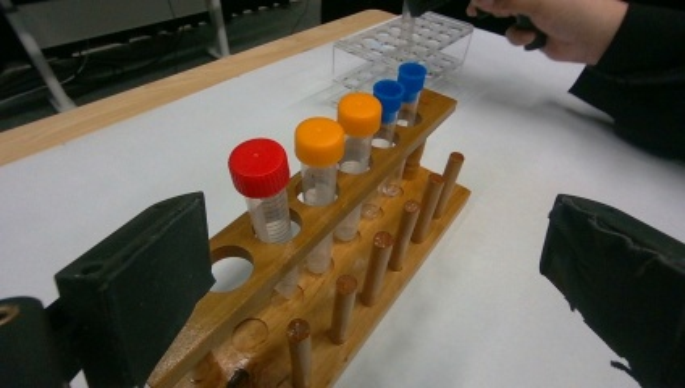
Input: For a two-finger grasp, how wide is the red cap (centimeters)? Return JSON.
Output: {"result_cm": 1.9}
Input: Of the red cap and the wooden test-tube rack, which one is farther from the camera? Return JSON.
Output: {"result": "wooden test-tube rack"}
